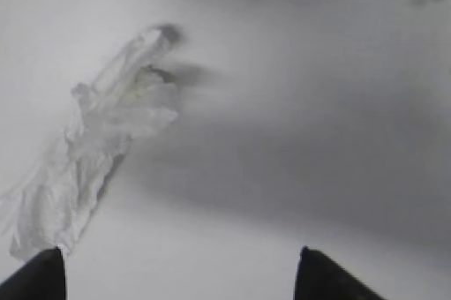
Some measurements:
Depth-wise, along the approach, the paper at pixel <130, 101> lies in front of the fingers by 0.051 metres.
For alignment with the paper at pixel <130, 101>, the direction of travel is left.
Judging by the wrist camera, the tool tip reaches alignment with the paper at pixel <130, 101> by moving up.
